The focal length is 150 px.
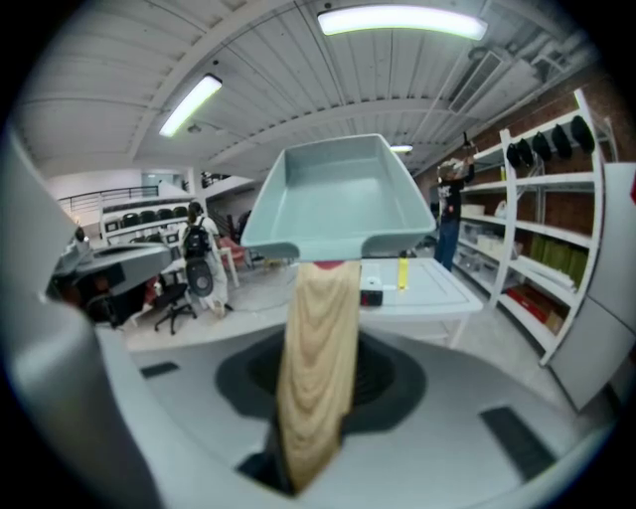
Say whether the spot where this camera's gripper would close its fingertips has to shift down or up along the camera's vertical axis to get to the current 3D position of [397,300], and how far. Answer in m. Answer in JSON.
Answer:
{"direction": "down", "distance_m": 0.158}

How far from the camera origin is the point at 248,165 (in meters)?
3.997

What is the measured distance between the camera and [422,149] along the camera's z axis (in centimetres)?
341.3

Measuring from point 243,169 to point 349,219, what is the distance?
18.085 feet

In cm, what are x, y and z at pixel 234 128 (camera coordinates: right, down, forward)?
(-160.3, -222.6, 205.0)

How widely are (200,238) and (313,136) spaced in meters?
3.120

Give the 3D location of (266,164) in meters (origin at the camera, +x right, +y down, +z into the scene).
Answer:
(-1.762, -2.756, 4.250)

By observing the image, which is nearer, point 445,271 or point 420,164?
point 445,271

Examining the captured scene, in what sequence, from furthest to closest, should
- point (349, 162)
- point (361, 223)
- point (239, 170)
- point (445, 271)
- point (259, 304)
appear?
point (239, 170) > point (259, 304) > point (445, 271) > point (349, 162) > point (361, 223)

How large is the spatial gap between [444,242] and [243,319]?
302.3cm

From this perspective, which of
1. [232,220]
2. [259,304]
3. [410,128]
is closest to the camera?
[259,304]

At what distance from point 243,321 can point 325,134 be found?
154.18 inches

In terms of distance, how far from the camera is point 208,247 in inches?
64.22

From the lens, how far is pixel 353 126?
2.602 meters

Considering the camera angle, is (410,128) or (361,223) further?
(410,128)

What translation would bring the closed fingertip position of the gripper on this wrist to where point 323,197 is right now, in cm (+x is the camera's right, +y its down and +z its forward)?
(0.9, -11.7, 6.6)

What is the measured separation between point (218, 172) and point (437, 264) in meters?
5.667

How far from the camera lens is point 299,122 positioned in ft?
7.092

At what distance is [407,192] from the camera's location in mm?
131

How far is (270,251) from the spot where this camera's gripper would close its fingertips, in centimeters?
7.4

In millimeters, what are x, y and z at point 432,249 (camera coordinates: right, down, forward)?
(3025, -47, 3561)

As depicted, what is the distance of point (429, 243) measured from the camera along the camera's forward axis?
159.15 inches

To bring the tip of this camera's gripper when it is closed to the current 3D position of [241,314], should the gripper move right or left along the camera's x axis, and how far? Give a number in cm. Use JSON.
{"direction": "left", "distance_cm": 110.3}

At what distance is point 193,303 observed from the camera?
2.060m

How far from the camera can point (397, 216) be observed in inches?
5.65

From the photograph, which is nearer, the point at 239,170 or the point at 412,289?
the point at 412,289

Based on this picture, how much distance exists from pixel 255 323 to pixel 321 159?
1.976m
